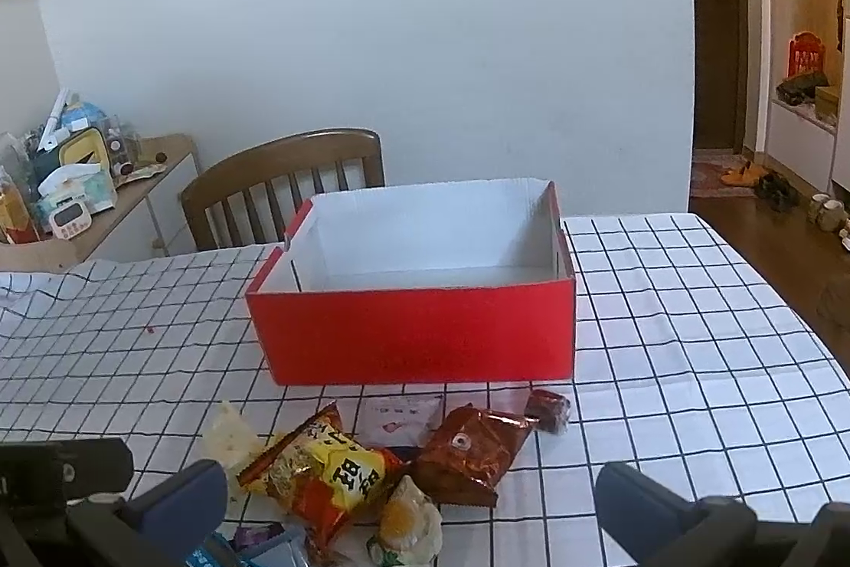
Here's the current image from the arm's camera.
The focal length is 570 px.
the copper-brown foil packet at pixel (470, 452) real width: 5.9cm
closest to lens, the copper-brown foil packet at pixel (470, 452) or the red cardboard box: The copper-brown foil packet
